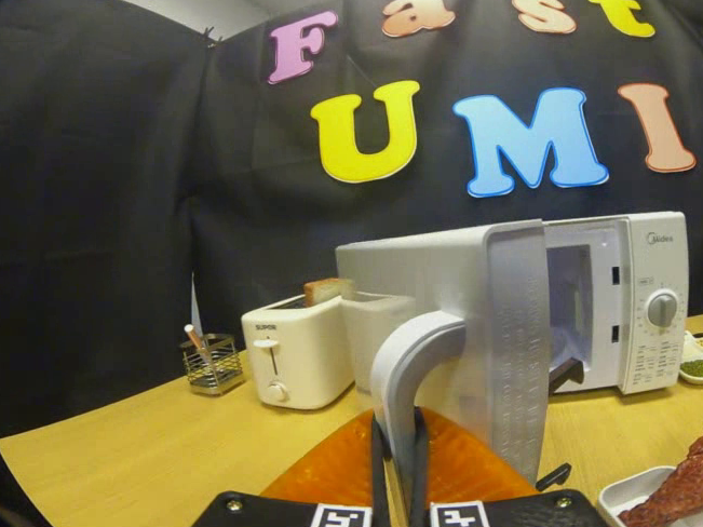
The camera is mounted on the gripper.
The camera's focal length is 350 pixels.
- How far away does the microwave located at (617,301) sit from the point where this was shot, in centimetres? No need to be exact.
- 29 centimetres.
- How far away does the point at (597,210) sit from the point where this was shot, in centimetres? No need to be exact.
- 64 centimetres.
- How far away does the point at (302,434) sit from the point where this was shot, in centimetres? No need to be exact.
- 37 centimetres.
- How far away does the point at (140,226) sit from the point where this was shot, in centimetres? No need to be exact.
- 90 centimetres.
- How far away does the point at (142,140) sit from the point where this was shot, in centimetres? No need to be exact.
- 90 centimetres.
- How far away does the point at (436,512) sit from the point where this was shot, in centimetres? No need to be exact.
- 6 centimetres.
